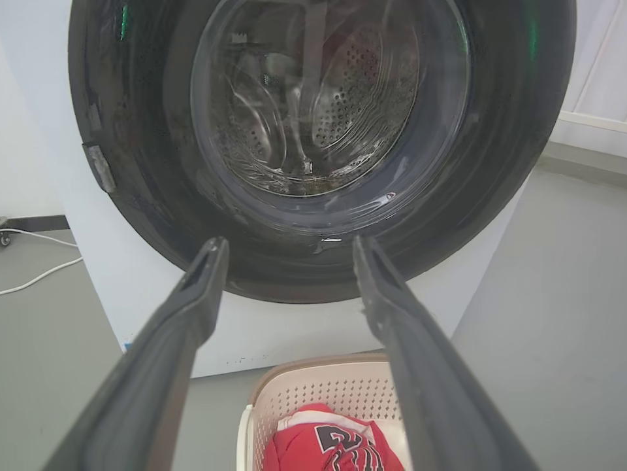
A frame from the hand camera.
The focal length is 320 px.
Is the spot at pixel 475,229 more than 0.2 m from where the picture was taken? yep
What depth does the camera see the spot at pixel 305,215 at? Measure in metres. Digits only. 0.444
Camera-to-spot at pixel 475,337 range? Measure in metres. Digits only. 0.735
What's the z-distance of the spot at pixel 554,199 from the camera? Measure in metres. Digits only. 1.295
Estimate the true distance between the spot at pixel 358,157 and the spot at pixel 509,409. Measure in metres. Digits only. 0.531
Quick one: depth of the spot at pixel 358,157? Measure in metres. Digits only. 0.451
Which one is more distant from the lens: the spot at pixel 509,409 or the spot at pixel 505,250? spot at pixel 505,250
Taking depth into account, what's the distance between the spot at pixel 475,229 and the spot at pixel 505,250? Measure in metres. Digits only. 0.667
